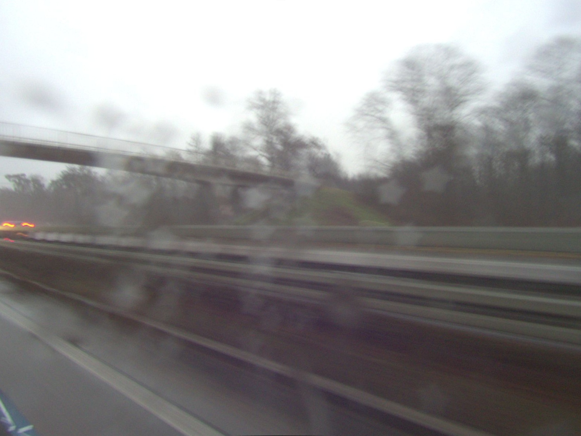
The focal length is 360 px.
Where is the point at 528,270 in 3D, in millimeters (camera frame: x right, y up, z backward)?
(2239, -482, -3458)

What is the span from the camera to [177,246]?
6.31 metres

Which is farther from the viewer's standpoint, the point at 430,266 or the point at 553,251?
the point at 430,266

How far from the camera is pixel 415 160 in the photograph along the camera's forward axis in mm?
39378

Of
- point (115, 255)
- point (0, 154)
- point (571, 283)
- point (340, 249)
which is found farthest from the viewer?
point (0, 154)

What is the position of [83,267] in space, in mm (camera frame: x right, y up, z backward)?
(-6096, -1426, -10542)

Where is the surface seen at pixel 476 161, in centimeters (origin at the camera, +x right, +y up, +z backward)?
(2029, 602, -3997)

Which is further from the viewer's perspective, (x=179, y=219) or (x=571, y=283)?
(x=179, y=219)

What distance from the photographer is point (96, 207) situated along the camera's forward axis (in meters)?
8.41

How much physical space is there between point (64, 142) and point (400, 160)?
3900cm

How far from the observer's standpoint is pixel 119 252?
25.2 ft

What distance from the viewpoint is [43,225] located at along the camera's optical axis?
37.8 ft

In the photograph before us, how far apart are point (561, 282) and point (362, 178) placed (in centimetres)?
4052

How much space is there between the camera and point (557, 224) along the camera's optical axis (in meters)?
2.87

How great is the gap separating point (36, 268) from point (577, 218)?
11818mm

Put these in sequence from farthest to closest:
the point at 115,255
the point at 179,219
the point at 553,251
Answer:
the point at 115,255
the point at 179,219
the point at 553,251

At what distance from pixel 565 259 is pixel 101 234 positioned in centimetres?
837

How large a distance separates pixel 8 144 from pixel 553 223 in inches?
932

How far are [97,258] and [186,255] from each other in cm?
236

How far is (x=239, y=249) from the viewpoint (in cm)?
533

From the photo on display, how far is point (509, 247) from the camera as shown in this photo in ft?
10.1

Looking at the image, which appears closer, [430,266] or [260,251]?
[430,266]

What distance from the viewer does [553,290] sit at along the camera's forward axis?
3105 millimetres
